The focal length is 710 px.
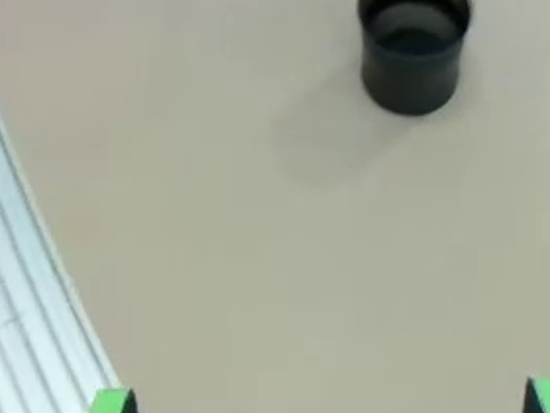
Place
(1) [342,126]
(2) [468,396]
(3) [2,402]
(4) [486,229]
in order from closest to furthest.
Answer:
(2) [468,396], (4) [486,229], (1) [342,126], (3) [2,402]

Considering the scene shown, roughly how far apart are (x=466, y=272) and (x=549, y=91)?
17.0cm

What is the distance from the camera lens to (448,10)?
527mm

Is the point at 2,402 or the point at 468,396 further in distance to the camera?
the point at 2,402

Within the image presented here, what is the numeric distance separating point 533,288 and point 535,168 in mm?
97

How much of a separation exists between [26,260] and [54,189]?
165mm

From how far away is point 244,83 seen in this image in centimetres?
60.0

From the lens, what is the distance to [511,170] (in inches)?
21.44

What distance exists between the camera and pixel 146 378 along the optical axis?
21.24 inches

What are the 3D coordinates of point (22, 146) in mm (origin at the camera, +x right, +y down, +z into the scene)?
(-228, -53, 615)

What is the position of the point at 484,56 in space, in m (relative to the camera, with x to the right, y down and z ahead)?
(0.176, -0.127, 0.576)

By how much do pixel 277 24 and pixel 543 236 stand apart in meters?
0.29

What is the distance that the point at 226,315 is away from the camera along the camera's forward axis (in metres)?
0.55

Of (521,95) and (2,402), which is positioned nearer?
(521,95)

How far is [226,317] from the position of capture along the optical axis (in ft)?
1.79

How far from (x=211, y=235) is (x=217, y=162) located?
6.1 cm

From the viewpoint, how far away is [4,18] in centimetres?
65.8

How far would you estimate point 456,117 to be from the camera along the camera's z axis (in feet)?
1.85

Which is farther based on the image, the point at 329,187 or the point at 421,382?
the point at 329,187

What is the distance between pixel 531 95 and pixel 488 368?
22.6 centimetres

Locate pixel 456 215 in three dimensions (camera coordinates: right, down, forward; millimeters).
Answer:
(141, 7, 541)

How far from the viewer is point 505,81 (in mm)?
566

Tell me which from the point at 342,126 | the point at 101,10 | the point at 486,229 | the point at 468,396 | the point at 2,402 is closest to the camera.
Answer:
the point at 468,396
